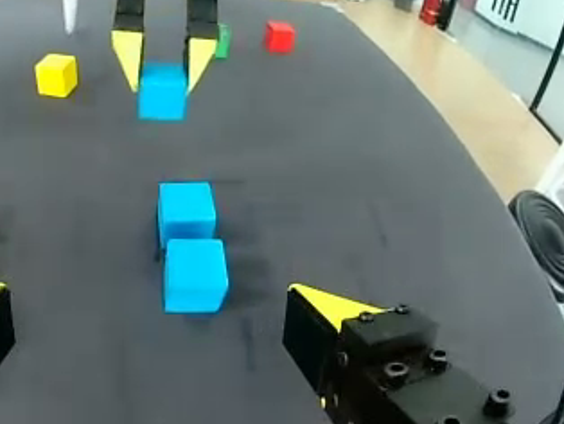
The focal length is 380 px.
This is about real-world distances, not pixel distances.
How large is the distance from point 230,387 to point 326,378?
0.370 ft

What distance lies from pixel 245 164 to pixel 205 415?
0.190 meters

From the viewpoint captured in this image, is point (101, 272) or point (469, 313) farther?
point (469, 313)

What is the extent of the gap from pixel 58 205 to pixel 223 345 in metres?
0.141

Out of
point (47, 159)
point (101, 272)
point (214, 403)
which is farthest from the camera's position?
point (47, 159)

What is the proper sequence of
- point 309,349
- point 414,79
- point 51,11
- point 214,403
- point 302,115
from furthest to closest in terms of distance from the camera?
point 414,79, point 51,11, point 302,115, point 214,403, point 309,349

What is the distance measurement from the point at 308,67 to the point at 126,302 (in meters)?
0.360

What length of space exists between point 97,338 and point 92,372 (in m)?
0.020

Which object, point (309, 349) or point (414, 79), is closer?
point (309, 349)

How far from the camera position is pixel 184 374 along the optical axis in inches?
6.99

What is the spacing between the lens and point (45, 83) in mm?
282

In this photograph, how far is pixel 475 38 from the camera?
3589 mm

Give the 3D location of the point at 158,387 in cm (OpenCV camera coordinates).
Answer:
(-5.4, 8.9, 16.8)

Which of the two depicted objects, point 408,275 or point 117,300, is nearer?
point 117,300

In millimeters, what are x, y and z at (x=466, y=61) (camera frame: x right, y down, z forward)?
(1911, -1314, 3218)

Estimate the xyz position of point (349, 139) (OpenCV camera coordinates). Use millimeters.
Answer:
(66, -66, 357)

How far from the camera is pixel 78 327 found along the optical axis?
17.3 centimetres

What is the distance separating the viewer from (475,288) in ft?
0.892

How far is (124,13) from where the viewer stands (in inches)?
8.30

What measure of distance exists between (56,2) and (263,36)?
33.5cm

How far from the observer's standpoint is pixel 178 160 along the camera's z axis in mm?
279

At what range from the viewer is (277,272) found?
0.776 feet

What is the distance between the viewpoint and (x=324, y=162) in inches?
12.75
